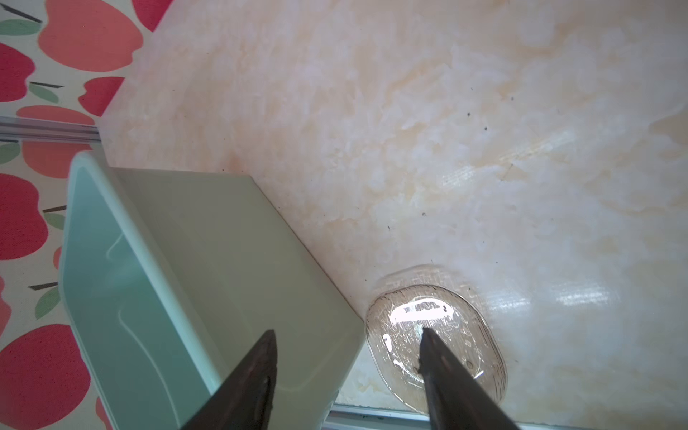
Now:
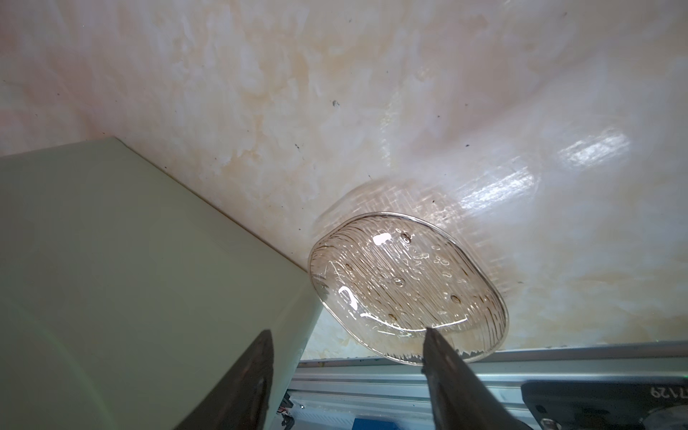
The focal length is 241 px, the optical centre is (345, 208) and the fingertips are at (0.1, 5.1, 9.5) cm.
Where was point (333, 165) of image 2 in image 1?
[409, 246]
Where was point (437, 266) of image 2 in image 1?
[462, 335]
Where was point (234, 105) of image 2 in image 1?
[356, 192]
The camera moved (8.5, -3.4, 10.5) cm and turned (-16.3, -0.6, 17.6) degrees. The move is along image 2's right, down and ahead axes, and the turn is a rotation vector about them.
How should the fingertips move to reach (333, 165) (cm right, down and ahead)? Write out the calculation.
Same point in image 1: (409, 246)
Lens distortion: small
Without the rotation = (409, 246) rotated by (16.3, 0.6, -17.6) degrees = (410, 156)
Parallax in x = 410 - 333 = 77 px
Pixels from centre = 410 - 345 = 65 px
Depth = (focal length · move right - pixels from centre · move ahead) / parallax = (241 · 8.5 - 65 · 10.5) / 77 = (2048.5 - 682.5) / 77 = 1366 / 77 = 17.7 cm
Right of the camera ≈ -0.9 cm
Down from the camera ≈ -2.9 cm
Offset = (right, down, depth) - fingertips = (-0.9, -2.9, 17.7) - (0.1, 5.1, 9.5) = (-1.0, -8.0, 8.2) cm
Between the fingers? no
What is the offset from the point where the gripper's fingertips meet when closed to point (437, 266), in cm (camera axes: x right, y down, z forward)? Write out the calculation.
Same point in image 1: (462, 335)
Lens distortion: small, but non-square pixels can throw off triangulation
Depth by eye ≈ 18.3 cm
Right of the camera ≈ 7.1 cm
Down from the camera ≈ 4.2 cm
Offset = (right, down, depth) - fingertips = (7.1, 4.2, 18.3) - (0.1, 5.1, 9.5) = (7.0, -0.9, 8.8) cm
Between the fingers? no
